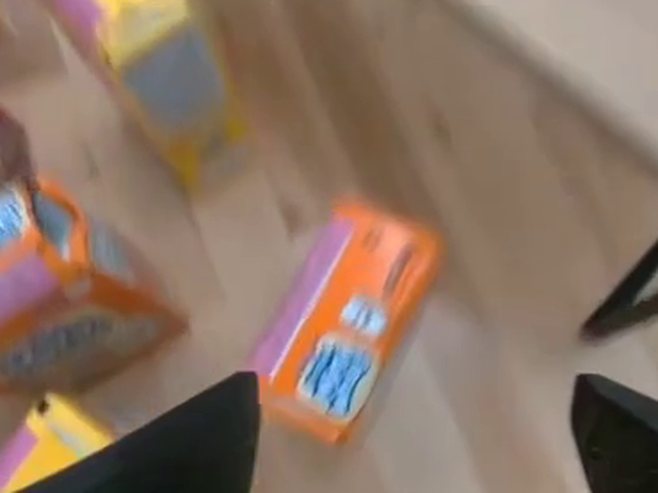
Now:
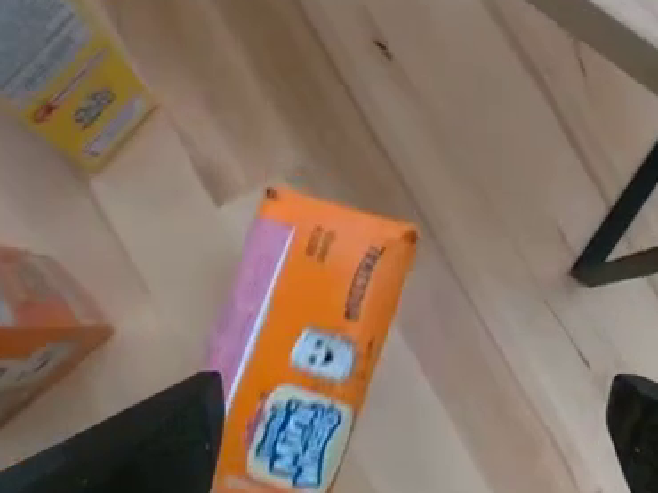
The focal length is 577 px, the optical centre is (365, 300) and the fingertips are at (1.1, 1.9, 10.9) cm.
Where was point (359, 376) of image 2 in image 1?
[388, 337]
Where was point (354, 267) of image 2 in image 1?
[394, 258]
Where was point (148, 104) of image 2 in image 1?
[251, 151]
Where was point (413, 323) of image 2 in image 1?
[441, 359]
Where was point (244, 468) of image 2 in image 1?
[294, 391]
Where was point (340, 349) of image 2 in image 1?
[377, 315]
